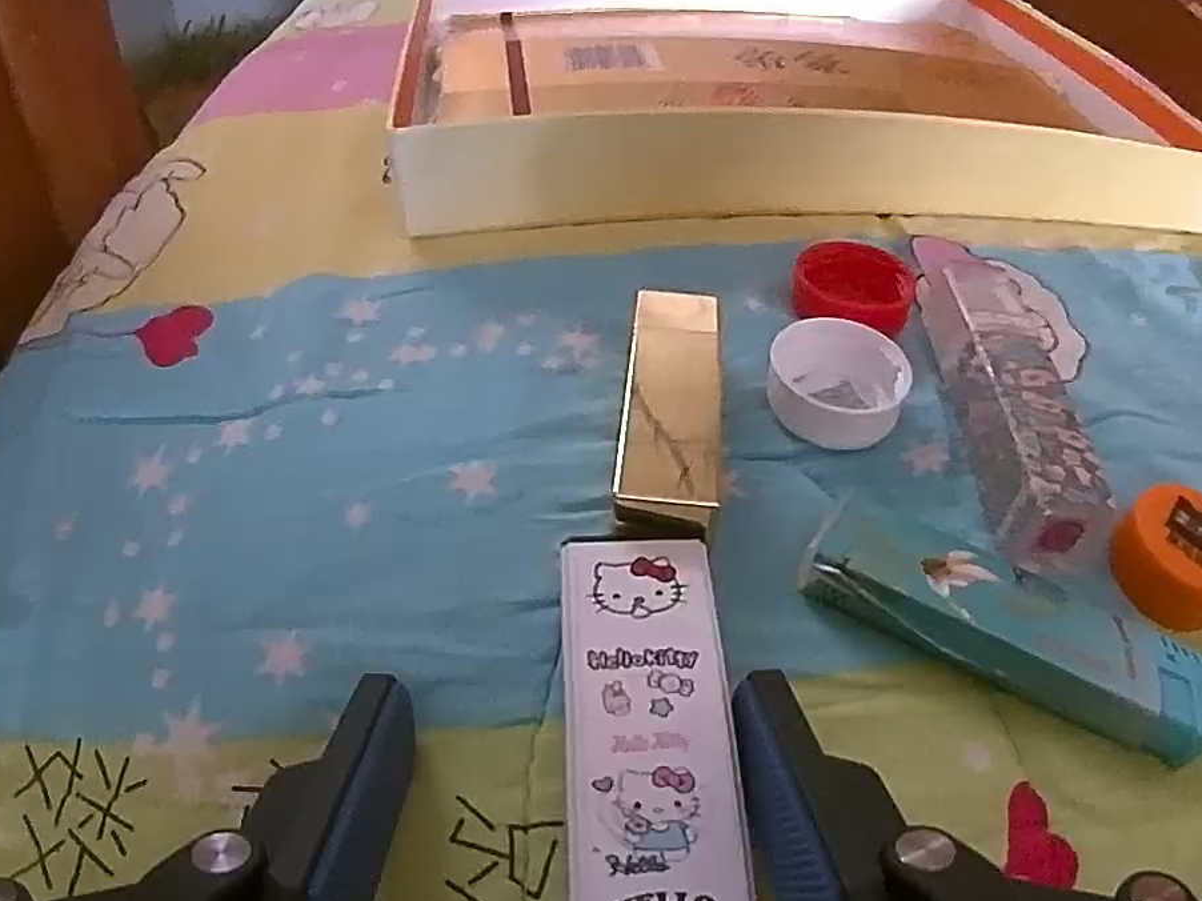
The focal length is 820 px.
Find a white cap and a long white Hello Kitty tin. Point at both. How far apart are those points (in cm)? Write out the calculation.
White cap: at (838, 377), depth ≈ 16.5 cm
Long white Hello Kitty tin: at (661, 877), depth ≈ 9.6 cm
Gap in the image plane ≈ 8.5 cm
Depth gap = 16.5 − 9.6 = 6.9 cm
Total distance = √(gap in the image plane² + depth gap²) = √(8.5² + 6.9²) = 10.9 cm
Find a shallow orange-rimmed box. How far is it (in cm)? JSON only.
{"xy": [638, 83], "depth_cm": 27.8}
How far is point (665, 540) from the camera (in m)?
0.135
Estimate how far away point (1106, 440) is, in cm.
16.1
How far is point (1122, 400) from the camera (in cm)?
17.0
